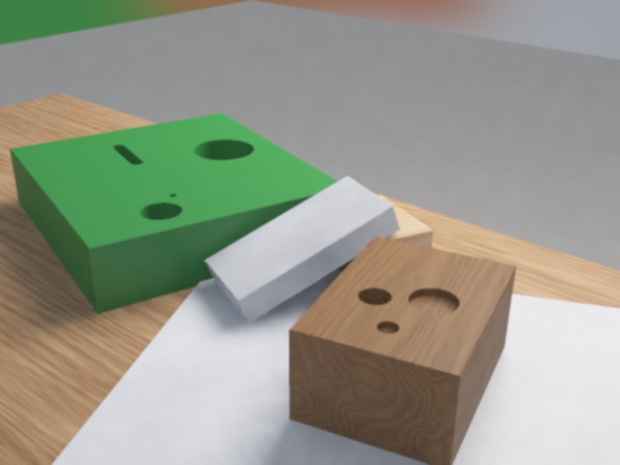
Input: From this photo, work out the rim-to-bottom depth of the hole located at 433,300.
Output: 0.5 cm
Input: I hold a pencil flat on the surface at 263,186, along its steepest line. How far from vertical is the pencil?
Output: 90°
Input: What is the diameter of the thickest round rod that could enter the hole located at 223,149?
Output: 5.1 cm
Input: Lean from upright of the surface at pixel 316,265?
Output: 0°
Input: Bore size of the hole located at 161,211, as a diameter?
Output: 2.9 cm
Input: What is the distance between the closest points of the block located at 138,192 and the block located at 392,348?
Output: 9.6 cm
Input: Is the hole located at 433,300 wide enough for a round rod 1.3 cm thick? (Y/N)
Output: Y
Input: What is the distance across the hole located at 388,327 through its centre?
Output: 1.2 cm
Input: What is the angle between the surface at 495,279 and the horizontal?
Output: 0°
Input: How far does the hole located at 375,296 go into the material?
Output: 1.0 cm
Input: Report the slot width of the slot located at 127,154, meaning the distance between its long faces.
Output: 1.0 cm
